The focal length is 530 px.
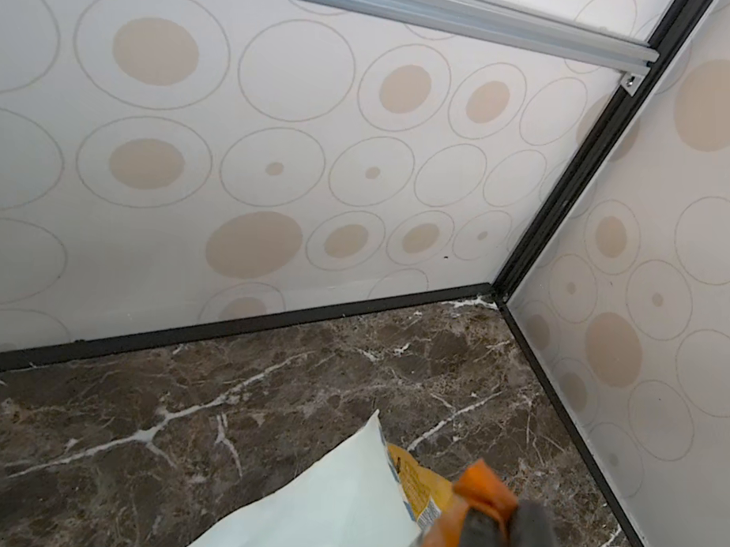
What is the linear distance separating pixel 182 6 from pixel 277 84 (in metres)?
0.099

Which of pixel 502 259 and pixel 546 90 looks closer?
pixel 546 90

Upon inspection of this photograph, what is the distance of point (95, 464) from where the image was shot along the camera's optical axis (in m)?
0.587

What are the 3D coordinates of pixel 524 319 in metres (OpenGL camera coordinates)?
(0.285, -0.077, -0.908)

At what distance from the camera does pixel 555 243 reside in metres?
0.827

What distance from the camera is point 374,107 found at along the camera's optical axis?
1.879ft

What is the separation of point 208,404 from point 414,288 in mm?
332

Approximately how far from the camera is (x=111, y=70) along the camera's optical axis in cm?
47.3

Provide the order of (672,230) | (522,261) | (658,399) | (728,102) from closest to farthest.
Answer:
1. (728,102)
2. (672,230)
3. (658,399)
4. (522,261)

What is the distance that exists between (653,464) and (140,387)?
0.645m

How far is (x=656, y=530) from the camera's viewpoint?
0.692 meters

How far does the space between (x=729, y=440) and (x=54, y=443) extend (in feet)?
2.375

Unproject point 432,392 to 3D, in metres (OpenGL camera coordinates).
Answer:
(0.097, -0.149, -0.724)

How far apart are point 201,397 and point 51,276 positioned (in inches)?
7.10

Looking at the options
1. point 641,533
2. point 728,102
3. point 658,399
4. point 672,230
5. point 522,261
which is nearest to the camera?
point 728,102

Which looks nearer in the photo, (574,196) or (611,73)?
(611,73)

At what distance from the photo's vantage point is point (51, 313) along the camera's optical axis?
2.141 ft

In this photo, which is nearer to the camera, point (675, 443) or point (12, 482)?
point (12, 482)

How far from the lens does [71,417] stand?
610mm

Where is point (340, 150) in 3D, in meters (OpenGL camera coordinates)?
(-0.021, 0.128, -0.603)

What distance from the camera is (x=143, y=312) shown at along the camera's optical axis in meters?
0.694

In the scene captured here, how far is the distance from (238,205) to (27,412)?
257 millimetres

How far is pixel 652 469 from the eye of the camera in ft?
2.271
